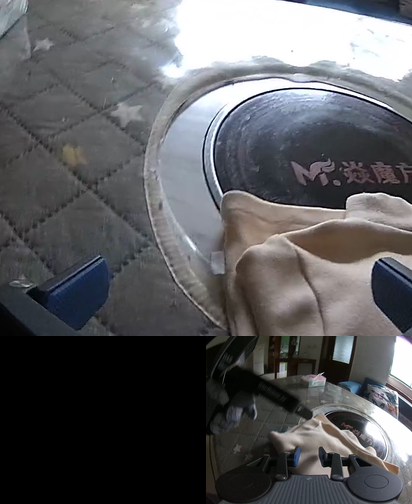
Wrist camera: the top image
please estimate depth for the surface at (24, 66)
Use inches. 13 inches
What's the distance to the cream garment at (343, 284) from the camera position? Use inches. 8 inches
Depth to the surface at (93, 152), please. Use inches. 11 inches
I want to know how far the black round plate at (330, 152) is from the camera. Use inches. 12 inches
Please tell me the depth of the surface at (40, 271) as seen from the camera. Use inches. 8 inches
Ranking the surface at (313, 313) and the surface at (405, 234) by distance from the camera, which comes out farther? the surface at (405, 234)
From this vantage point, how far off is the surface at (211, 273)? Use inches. 9 inches
